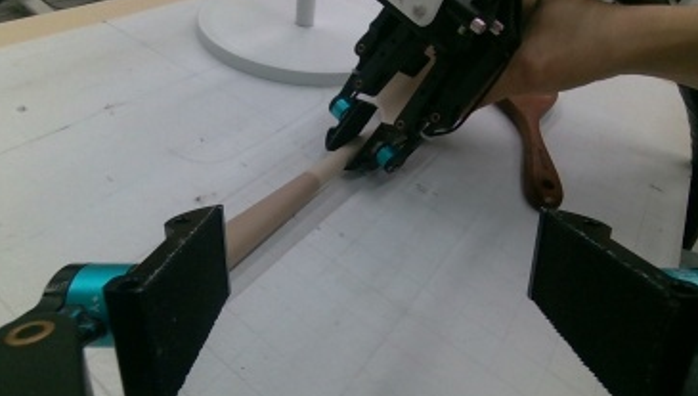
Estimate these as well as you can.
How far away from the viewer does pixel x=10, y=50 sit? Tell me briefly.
333 mm or so.
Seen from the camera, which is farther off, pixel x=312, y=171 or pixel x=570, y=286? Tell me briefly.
Pixel x=312, y=171, it's more distant.
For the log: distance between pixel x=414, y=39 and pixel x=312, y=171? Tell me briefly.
It's about 99 mm.
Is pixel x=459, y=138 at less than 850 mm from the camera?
Yes
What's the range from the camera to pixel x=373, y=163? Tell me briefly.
Estimated at 283 mm.
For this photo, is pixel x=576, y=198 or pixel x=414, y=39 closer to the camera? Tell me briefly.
Pixel x=414, y=39, I think.
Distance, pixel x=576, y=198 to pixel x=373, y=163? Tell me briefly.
Straight line: 156 mm.
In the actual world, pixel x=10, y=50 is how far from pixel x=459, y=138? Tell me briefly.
I get 373 mm.
